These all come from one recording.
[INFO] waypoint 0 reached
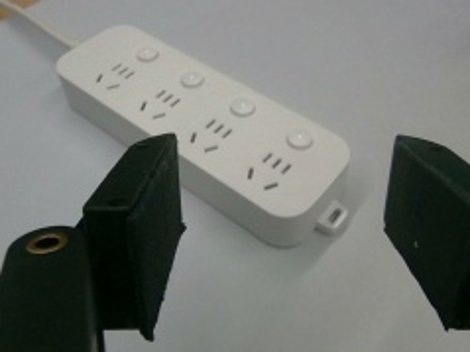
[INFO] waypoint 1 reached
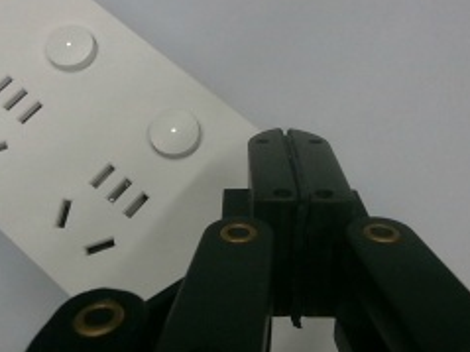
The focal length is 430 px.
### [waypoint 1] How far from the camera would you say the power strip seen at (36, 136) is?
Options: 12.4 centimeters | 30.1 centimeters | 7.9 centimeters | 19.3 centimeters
12.4 centimeters

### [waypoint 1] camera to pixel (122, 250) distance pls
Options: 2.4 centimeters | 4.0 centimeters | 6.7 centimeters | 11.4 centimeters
11.4 centimeters

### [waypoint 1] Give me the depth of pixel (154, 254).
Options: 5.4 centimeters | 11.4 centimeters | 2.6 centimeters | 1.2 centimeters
11.4 centimeters

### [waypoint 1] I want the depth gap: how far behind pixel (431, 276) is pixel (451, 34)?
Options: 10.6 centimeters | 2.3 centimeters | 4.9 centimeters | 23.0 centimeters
10.6 centimeters

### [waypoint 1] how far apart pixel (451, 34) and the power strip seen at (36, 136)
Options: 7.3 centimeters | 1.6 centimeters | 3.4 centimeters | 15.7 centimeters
15.7 centimeters

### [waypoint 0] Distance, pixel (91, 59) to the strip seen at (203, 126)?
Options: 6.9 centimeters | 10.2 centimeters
10.2 centimeters

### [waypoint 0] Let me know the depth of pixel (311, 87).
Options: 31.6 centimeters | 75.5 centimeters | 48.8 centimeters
31.6 centimeters

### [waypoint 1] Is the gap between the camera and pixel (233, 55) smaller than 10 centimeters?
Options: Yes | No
No

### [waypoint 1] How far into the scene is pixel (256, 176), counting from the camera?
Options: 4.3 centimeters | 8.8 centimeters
8.8 centimeters

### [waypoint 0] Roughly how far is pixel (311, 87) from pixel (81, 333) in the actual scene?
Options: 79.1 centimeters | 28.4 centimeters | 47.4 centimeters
28.4 centimeters

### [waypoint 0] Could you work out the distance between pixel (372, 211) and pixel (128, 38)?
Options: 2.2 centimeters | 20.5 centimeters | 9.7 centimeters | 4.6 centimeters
20.5 centimeters

